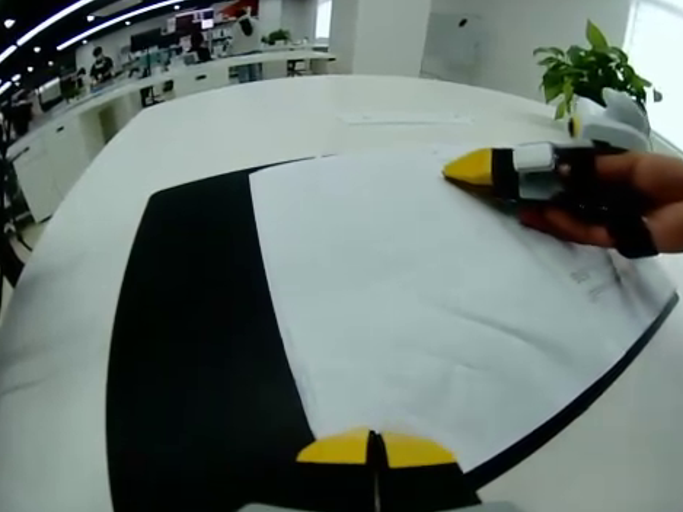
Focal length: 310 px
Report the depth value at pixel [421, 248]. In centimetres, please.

About 20.4cm.

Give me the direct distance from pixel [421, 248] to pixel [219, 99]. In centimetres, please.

About 69.0cm.

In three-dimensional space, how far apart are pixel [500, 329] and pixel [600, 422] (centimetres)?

About 8.7cm.

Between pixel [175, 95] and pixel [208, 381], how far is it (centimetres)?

About 232.3cm.

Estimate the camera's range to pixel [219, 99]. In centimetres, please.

About 64.8cm.

